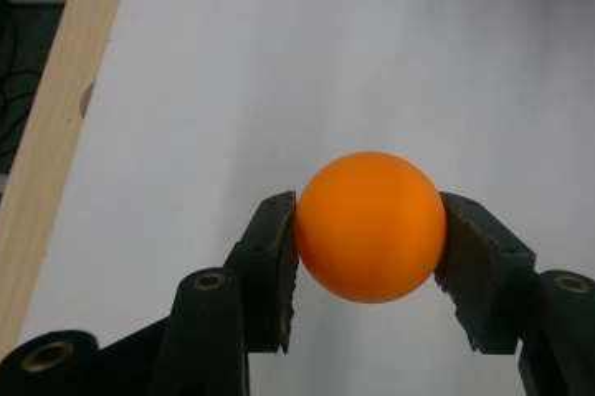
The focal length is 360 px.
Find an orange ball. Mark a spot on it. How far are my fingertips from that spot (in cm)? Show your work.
Where the fingertips would meet: pixel (366, 221), depth ≈ 11.4 cm
Orange ball: pixel (371, 226), depth ≈ 7.4 cm
Ahead = object depth − fingertip depth = 7.4 − 11.4 = -4.0 cm
Right of the fingertips ≈ -0.2 cm
Down from the fingertips ≈ -0.2 cm
Straight-line distance = √(ahead² + right² + down²) = √((-4.0)² + (-0.2)² + (-0.2)²) = 4.0 cm
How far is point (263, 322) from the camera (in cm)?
7.1
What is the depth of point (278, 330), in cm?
7.1
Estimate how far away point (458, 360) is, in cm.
21.9
